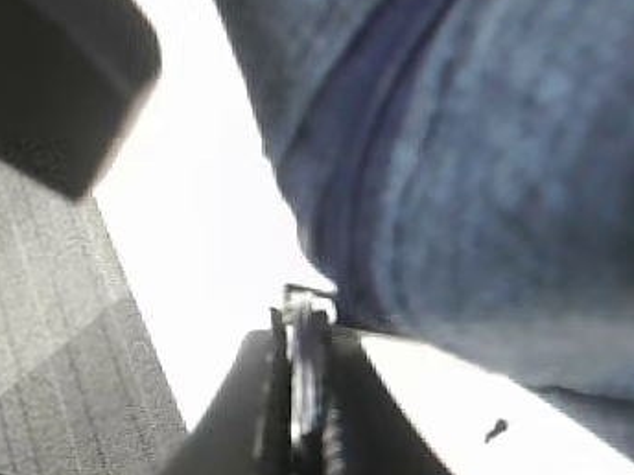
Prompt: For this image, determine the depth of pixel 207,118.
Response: 28.1 cm

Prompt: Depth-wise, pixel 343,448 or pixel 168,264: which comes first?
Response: pixel 343,448

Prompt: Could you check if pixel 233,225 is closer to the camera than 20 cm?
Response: no

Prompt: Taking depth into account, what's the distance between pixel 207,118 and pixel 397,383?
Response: 10.8 cm

